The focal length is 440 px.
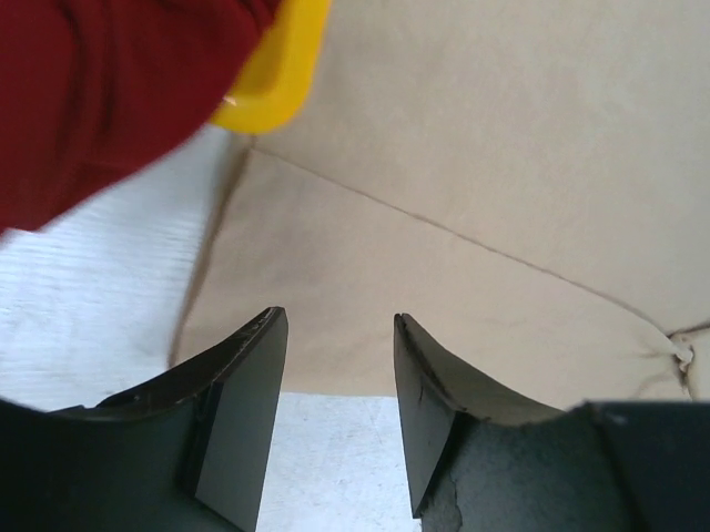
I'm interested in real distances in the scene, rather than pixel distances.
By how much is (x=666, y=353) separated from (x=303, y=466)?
0.363 m

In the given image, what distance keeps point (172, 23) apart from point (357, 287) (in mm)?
164

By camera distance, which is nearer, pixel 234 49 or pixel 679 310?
pixel 234 49

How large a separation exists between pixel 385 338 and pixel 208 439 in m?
0.201

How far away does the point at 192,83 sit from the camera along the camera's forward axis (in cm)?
11.1

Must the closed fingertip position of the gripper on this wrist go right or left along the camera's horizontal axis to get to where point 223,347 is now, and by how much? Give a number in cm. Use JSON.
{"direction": "left", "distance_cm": 2.6}

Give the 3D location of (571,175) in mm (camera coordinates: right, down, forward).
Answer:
(141, -61, 279)

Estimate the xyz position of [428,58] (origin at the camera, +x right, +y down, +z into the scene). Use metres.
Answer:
(0.037, -0.103, 0.211)

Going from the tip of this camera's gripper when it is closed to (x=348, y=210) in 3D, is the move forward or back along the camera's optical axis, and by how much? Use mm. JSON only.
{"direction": "forward", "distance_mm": 76}

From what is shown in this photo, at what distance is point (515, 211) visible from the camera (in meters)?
0.272

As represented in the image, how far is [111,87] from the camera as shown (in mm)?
102

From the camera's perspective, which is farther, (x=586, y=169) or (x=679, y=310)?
(x=679, y=310)

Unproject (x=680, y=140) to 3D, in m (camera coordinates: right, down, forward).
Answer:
(0.235, -0.094, 0.309)

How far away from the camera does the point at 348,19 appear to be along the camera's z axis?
0.189 m

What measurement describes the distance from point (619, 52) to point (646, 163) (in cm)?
8.6

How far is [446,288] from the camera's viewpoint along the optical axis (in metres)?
0.274

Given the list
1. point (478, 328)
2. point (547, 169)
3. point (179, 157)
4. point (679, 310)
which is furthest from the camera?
point (679, 310)

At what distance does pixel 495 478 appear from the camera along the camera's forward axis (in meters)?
0.052

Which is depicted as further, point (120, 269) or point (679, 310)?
point (679, 310)

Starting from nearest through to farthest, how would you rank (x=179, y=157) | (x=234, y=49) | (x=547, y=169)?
(x=234, y=49) → (x=179, y=157) → (x=547, y=169)

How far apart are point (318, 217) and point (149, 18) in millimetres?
125

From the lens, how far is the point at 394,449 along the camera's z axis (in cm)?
31.8

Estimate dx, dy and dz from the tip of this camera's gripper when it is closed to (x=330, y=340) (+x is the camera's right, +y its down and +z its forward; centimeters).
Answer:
(-0.8, 2.3, 10.5)

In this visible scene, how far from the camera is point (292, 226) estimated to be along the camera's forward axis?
8.53 inches

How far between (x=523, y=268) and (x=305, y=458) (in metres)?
0.192

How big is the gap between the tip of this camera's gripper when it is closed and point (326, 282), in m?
0.089

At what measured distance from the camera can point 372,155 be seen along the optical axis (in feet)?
0.718
